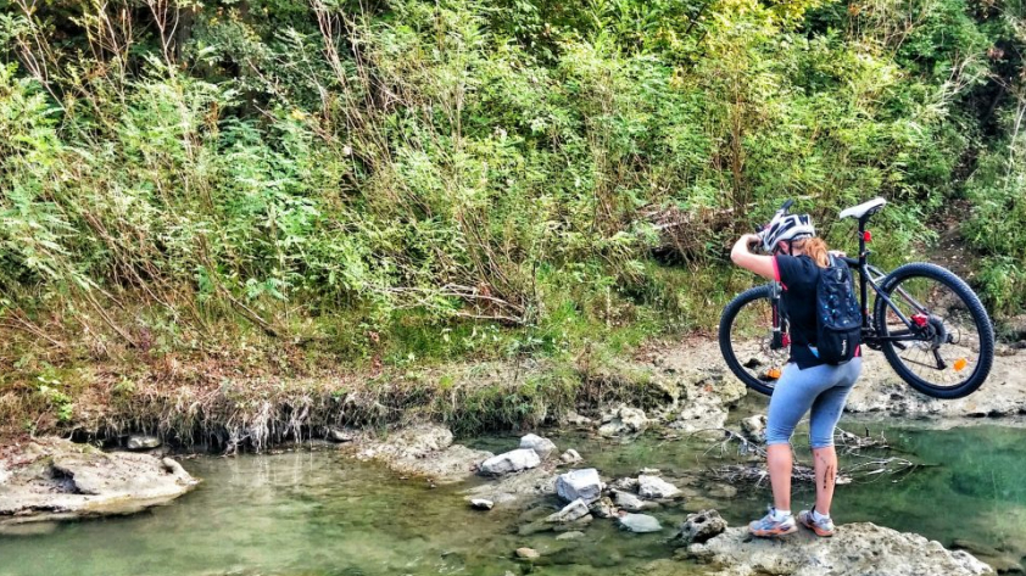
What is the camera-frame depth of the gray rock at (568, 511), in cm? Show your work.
Edge pixels: (547, 522), (584, 500)
Actual span across the view ≈ 31.3 cm
Apparent span = sqrt((584 - 547)^2 + (522 - 500)^2) = 43 px
Focal length ≈ 850 px
Depth = focal length * actual span / apparent span = 850 * 31.3 / 43 = 618.7 cm
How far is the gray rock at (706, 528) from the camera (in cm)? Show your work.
Edge pixels: (679, 535), (727, 522)
Actual span across the view ≈ 32.4 cm
Apparent span = sqrt((727 - 679)^2 + (535 - 522)^2) = 50 px
Depth = focal length * actual span / apparent span = 850 * 32.4 / 50 = 550.8 cm
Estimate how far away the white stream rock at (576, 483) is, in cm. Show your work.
Edge pixels: (555, 485), (603, 485)
Actual span across the view ≈ 36.5 cm
Apparent span = 603 - 555 = 48 px
Depth = focal length * actual span / apparent span = 850 * 36.5 / 48 = 646.4 cm
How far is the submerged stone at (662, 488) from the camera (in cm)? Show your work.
Edge pixels: (637, 490), (681, 491)
Actual span across the view ≈ 33.7 cm
Apparent span = sqrt((681 - 637)^2 + (491 - 490)^2) = 44 px
Depth = focal length * actual span / apparent span = 850 * 33.7 / 44 = 651.0 cm
